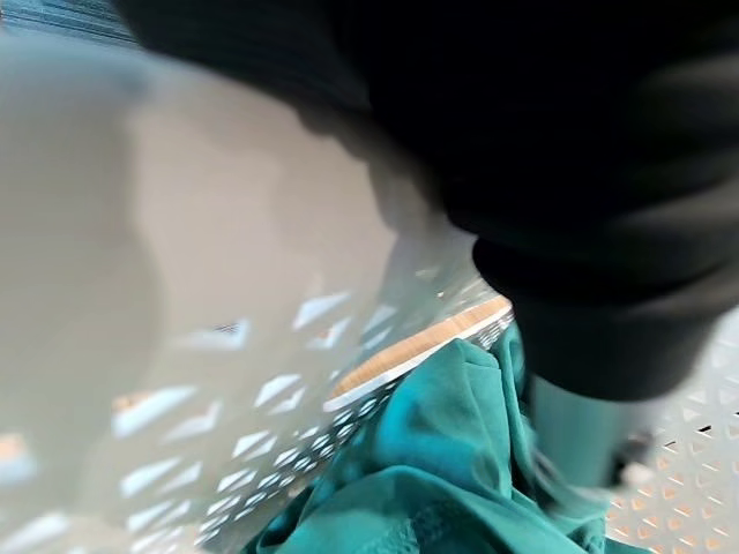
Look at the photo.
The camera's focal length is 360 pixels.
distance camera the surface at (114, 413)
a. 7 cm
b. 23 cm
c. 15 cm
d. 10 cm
a.

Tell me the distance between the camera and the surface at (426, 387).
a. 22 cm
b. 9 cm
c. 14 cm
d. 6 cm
c.

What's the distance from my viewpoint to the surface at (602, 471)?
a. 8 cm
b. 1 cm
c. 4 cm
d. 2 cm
a.

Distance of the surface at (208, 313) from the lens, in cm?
7 cm

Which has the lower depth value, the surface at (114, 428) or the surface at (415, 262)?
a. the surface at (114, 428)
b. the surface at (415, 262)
a.

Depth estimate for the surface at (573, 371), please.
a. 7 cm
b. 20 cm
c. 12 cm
a.

